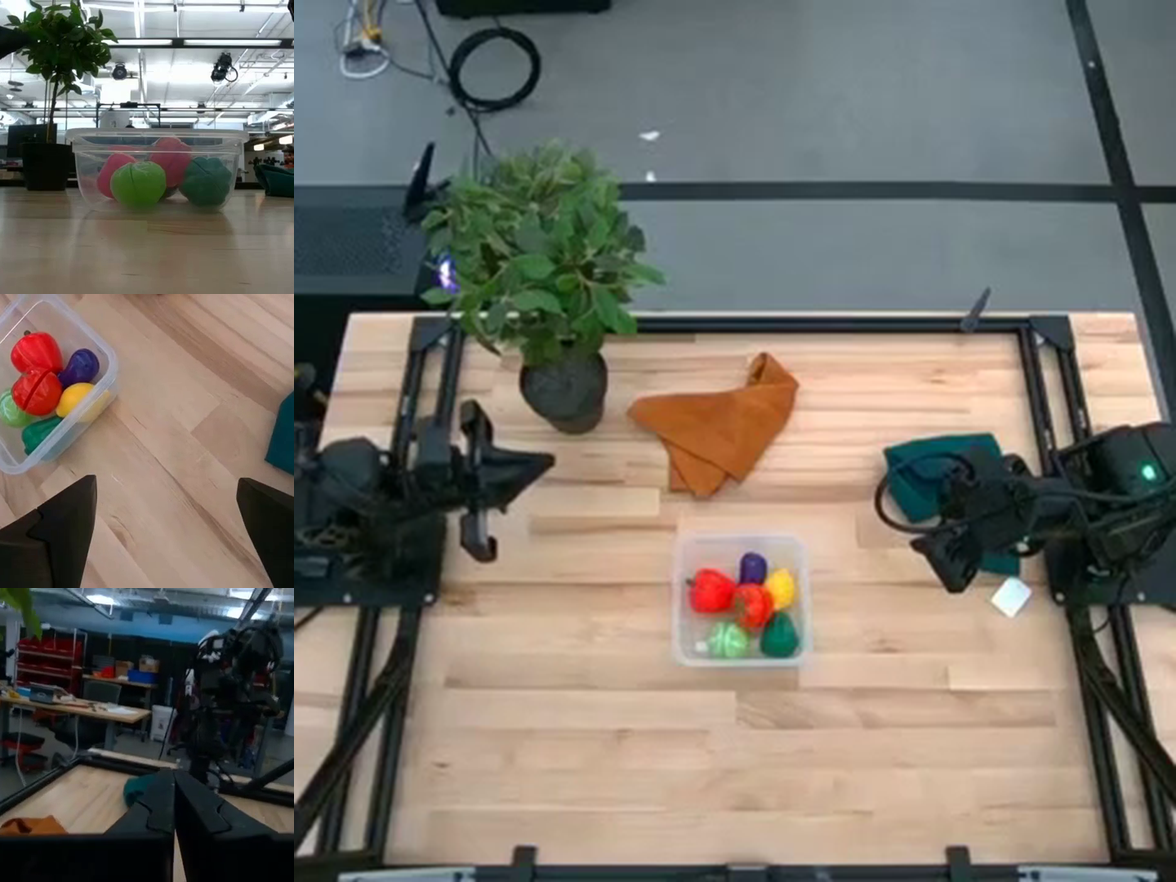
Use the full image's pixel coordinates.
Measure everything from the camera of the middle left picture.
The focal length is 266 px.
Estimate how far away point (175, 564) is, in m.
0.274
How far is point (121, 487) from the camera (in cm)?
30.4
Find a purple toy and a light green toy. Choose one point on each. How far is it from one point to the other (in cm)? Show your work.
Purple toy: pixel (79, 367), depth ≈ 30.5 cm
Light green toy: pixel (10, 410), depth ≈ 30.9 cm
Offset across the image ≈ 9.6 cm
Depth offset = 30.9 - 30.5 = 0.4 cm
Straight-line distance = sqrt(offset across the image^2 + depth offset^2) = sqrt(9.6^2 + 0.4^2) = 9.6 cm
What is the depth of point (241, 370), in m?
0.288
